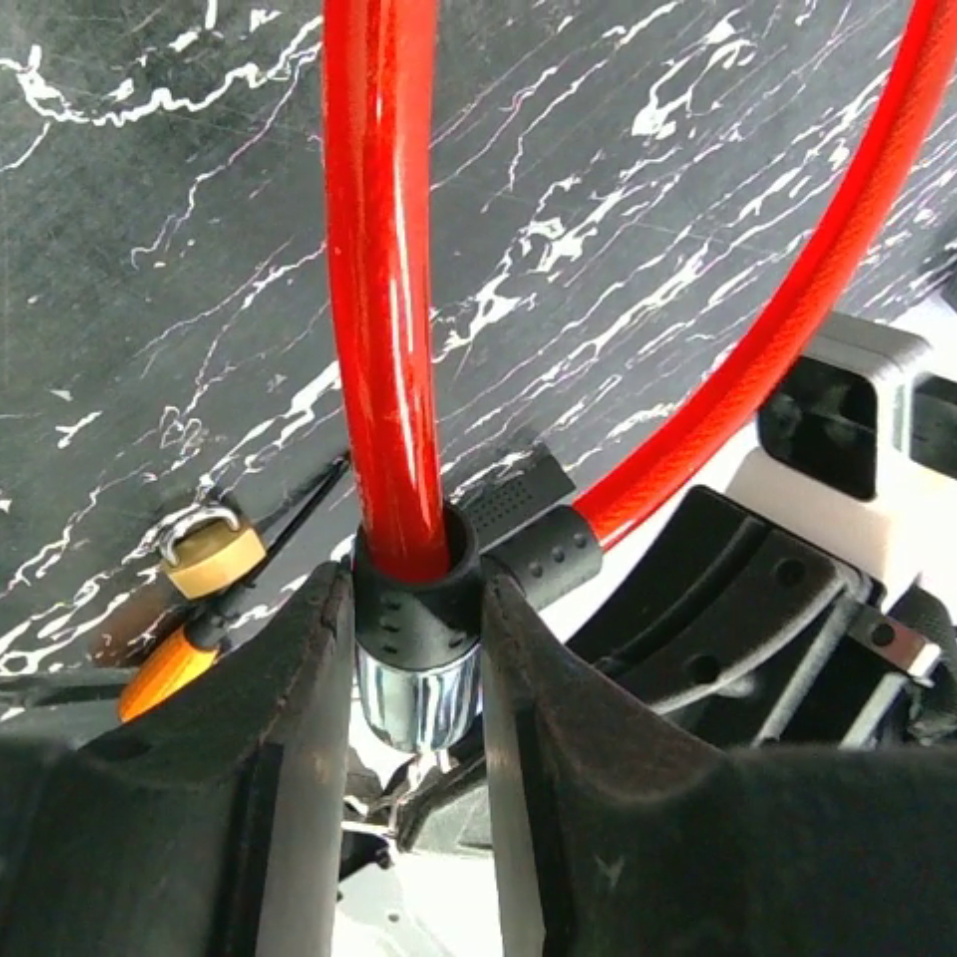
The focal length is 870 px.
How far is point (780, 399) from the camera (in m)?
0.243
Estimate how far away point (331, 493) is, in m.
0.373
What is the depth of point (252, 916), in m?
0.063
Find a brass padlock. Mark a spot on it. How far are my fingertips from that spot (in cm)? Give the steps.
Where the fingertips would meet: pixel (415, 590), depth: about 14.9 cm
Brass padlock: pixel (212, 547), depth: about 33.0 cm
Forward = object depth - fingertip depth = 33.0 - 14.9 = 18.1 cm
Right of the fingertips: about -8.0 cm
Down from the fingertips: about 0.5 cm
Total distance = sqrt(forward^2 + right^2 + down^2) = sqrt(18.1^2 + (-8.0)^2 + 0.5^2) = 19.8 cm
